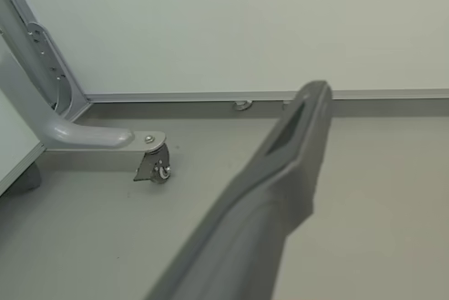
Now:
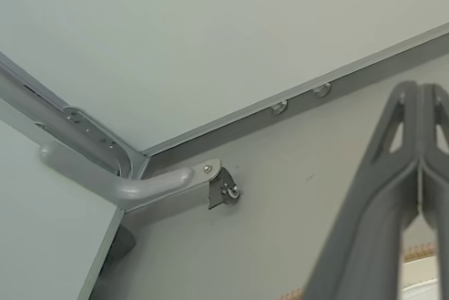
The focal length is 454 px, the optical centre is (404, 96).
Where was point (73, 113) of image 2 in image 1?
[36, 31]
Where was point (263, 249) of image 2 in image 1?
[176, 242]
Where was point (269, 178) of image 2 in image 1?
[208, 170]
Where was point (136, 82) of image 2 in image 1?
[115, 26]
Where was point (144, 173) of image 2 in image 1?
[80, 117]
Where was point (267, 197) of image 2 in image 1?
[199, 189]
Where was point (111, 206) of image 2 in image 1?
[34, 139]
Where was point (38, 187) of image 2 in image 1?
out of view
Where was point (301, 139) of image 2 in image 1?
[255, 145]
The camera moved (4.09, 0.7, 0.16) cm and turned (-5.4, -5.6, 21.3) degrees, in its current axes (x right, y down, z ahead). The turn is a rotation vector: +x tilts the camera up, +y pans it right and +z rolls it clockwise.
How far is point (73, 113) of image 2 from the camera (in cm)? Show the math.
Same point in image 1: (36, 31)
Lens distortion: too large to triangulate
Depth by eye ≈ 87.9 cm
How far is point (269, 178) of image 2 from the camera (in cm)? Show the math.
Same point in image 1: (208, 170)
Lens distortion: small
With the camera's turn undone = (208, 170) rotated by (5.4, 5.6, -21.3) degrees = (291, 181)
Disparity in x = 291 - 269 = 22 px
Pixels from centre = 291 - 404 = -113 px
Depth = (focal length × move right - pixels from centre × move ahead) / disparity = (454 × 4.09 - (-113) × 0.16) / 22 = (1856.86 - (-18.08)) / 22 = 1874.94 / 22 = 85.2 cm
